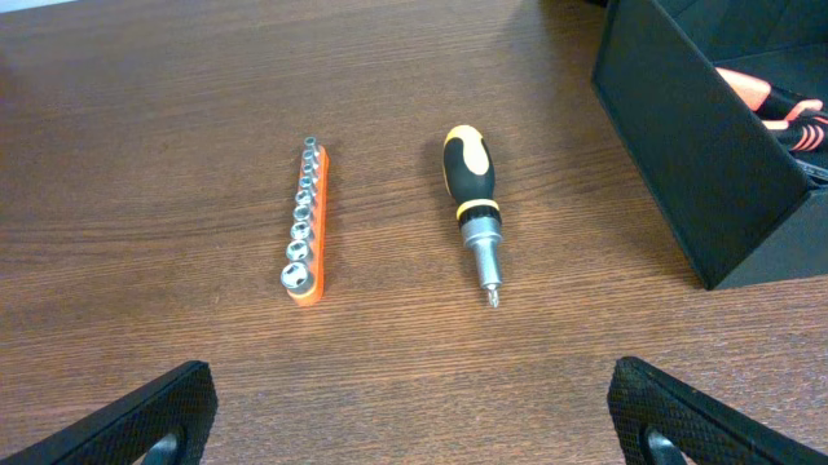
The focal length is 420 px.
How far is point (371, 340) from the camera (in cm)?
22.4
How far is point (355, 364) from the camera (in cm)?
21.8
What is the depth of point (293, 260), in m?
0.234
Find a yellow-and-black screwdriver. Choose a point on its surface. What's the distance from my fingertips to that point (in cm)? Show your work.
Where the fingertips would meet: pixel (410, 381), depth: about 9.5 cm
Yellow-and-black screwdriver: pixel (467, 159), depth: about 24.9 cm
Ahead = object depth - fingertip depth = 24.9 - 9.5 = 15.4 cm
Right of the fingertips: about 3.2 cm
Down from the fingertips: about -7.8 cm
Distance = sqrt(ahead^2 + right^2 + down^2) = sqrt(15.4^2 + 3.2^2 + (-7.8)^2) = 17.6 cm
